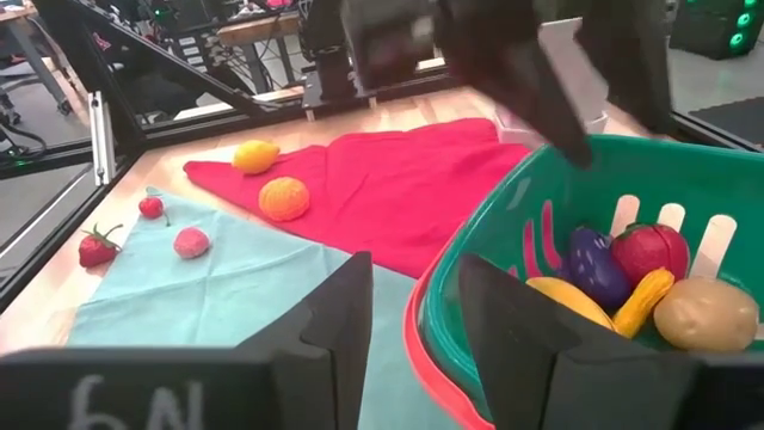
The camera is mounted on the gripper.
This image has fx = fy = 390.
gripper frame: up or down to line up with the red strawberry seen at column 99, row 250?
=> down
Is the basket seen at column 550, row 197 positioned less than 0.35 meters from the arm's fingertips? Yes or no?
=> Yes
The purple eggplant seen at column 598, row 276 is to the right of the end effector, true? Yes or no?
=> Yes
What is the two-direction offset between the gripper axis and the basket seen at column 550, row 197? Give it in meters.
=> right 0.110, down 0.031
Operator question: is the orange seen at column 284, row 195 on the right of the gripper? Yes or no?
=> No
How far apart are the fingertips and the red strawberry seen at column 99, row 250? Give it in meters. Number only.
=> 0.419
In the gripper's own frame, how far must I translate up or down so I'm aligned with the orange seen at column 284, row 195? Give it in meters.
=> down 0.070
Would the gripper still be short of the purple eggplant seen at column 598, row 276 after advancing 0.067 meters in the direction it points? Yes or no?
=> Yes
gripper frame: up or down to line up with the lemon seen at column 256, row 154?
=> down
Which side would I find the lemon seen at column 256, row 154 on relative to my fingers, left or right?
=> left
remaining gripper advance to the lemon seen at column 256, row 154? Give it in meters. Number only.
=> 0.392
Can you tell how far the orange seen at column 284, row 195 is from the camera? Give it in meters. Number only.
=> 0.404
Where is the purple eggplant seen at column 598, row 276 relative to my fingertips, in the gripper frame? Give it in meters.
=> right 0.132, down 0.072, forward 0.126
